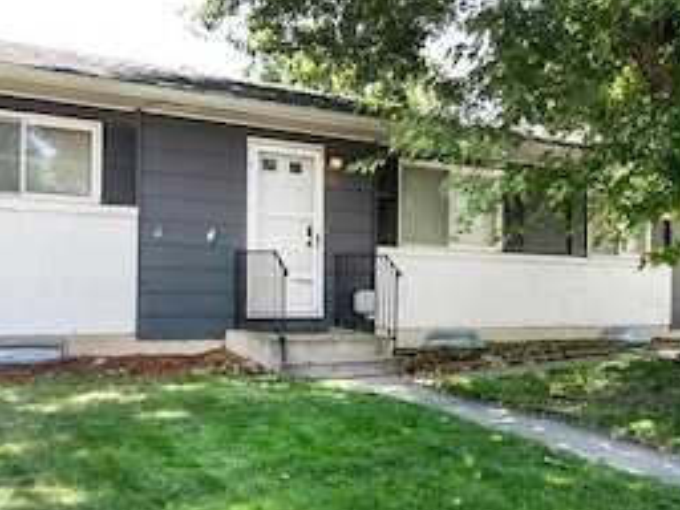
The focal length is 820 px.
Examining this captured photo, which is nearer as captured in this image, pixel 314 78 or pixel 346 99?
pixel 346 99

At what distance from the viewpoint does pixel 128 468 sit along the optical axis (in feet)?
14.3

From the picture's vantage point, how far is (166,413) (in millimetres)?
5802

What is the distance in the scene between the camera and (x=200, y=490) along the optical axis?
4.03m

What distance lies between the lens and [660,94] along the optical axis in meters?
7.62

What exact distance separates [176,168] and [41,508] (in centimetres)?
593

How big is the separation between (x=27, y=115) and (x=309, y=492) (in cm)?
607

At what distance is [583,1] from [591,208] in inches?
87.2

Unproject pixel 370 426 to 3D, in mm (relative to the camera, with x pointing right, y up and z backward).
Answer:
(221, -1161, -5469)

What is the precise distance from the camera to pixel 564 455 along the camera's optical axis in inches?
199

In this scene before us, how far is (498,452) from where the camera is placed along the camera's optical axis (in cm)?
499

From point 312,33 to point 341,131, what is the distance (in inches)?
72.8

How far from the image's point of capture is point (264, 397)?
21.1ft

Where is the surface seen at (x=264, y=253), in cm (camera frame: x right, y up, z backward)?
(-83, 0, -944)

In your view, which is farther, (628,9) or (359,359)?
(359,359)

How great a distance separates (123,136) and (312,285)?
8.84ft

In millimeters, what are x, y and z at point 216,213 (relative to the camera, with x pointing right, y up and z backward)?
(-1357, 450, -9441)

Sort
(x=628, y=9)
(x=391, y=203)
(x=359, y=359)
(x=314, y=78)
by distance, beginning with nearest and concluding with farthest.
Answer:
(x=628, y=9) < (x=359, y=359) < (x=391, y=203) < (x=314, y=78)

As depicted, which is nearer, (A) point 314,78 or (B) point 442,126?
(B) point 442,126

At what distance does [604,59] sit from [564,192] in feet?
4.92

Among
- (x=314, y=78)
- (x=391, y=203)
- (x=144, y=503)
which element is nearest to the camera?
(x=144, y=503)

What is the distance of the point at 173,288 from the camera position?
363 inches

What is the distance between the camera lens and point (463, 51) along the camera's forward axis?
29.7 feet
